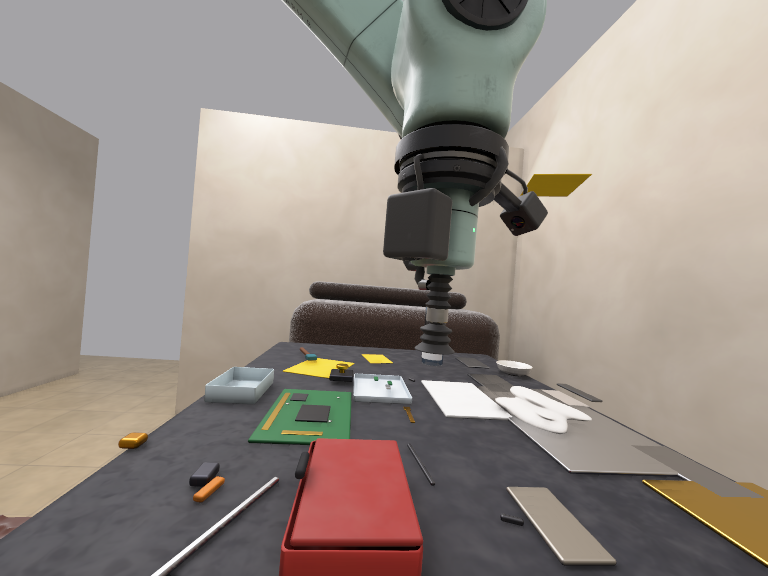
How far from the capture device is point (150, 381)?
9.884 feet

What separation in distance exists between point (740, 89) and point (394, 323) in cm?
169.7

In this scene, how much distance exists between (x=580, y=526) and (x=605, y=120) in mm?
2038

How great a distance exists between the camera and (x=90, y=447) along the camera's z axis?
1.83 m

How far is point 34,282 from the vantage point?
258.6 cm

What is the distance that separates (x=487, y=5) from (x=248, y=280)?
2490mm

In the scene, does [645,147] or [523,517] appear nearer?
[523,517]

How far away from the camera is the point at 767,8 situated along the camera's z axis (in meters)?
1.05

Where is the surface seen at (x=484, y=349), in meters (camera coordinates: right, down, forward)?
(0.619, 0.379, 1.944)

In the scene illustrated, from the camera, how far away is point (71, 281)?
115.01 inches

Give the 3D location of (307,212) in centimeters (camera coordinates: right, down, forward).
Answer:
(-59.2, -58.4, 244.3)

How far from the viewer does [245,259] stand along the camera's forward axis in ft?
7.88

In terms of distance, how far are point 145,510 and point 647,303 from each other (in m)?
1.79

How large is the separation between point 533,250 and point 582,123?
842mm

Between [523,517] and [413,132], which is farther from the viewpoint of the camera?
[523,517]

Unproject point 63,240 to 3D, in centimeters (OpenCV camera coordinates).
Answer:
(-285.1, -42.3, 281.0)

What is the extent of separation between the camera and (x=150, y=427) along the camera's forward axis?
212.3 centimetres

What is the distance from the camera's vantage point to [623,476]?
576 millimetres

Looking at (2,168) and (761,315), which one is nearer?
(761,315)

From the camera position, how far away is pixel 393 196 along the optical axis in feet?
0.58

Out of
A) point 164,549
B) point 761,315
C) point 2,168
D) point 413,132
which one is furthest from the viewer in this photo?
point 2,168

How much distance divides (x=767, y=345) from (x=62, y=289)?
448.8cm

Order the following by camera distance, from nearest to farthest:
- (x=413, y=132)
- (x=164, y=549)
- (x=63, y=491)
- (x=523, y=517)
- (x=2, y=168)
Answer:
(x=413, y=132), (x=164, y=549), (x=523, y=517), (x=63, y=491), (x=2, y=168)
